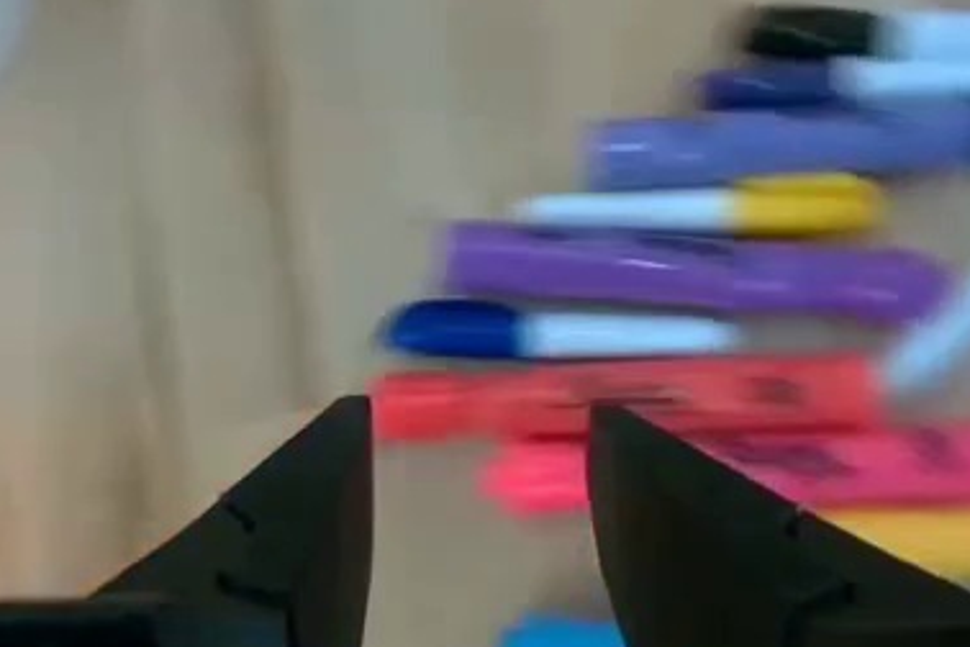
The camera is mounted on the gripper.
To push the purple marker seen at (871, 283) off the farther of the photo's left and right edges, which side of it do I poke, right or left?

Right

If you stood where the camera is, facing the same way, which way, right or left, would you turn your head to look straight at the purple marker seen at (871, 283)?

Right

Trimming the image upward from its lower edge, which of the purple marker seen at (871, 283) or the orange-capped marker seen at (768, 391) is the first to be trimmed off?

The orange-capped marker

